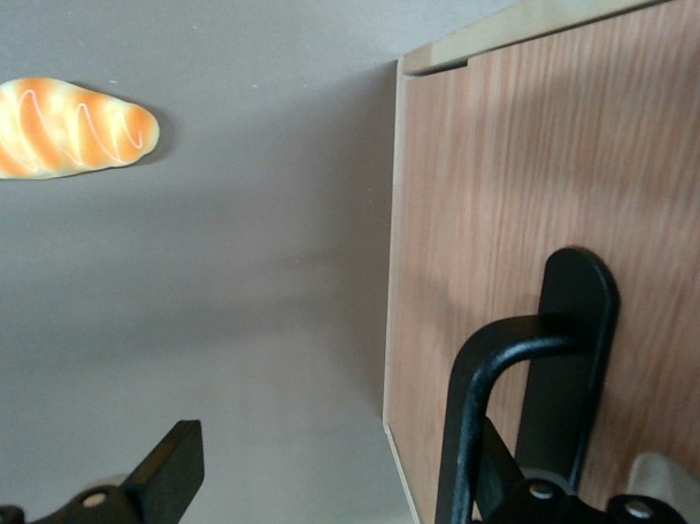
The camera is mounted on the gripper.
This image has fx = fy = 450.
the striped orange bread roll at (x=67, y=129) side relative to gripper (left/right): Left.
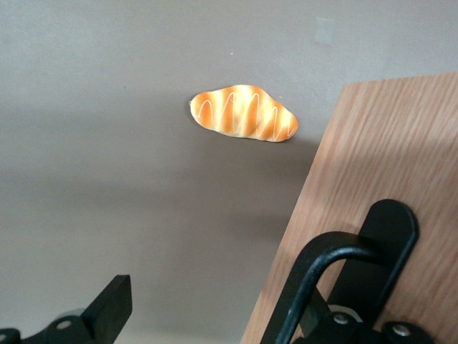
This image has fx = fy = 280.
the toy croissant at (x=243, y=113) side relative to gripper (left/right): Right.
